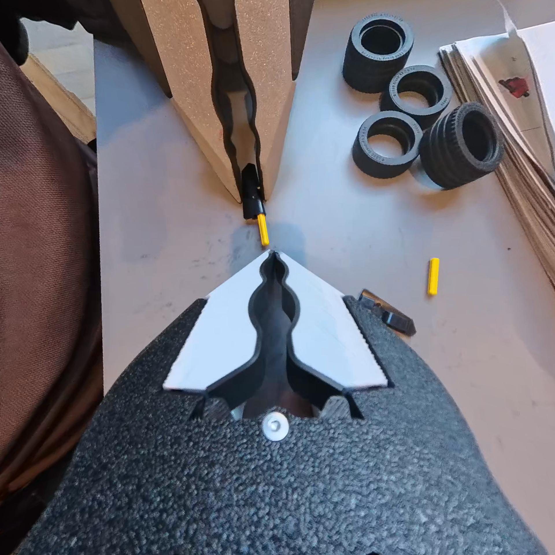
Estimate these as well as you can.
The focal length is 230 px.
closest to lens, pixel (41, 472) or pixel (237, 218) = pixel (237, 218)
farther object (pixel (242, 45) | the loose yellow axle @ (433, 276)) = loose yellow axle @ (433, 276)
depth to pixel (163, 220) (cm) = 16
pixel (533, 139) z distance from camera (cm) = 14
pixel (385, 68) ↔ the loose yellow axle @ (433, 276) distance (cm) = 14
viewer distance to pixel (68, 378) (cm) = 16
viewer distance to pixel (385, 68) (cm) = 16
